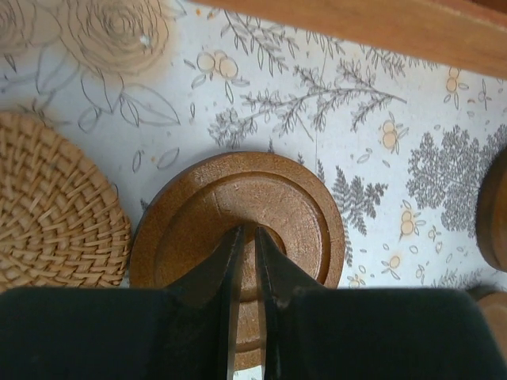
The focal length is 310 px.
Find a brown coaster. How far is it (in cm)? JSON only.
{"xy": [492, 202], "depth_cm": 21.9}
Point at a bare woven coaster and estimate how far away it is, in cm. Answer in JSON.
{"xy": [66, 226], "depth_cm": 12.0}
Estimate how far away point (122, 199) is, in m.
0.13
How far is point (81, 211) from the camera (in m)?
0.12
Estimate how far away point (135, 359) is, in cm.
3.0
